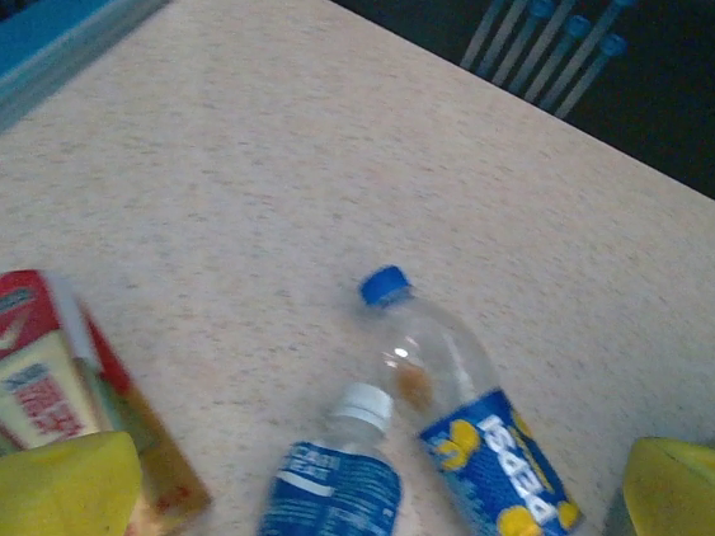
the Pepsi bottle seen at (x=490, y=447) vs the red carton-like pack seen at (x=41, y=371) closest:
The red carton-like pack
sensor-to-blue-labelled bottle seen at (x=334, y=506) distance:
21 cm
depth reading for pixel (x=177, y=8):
44 cm
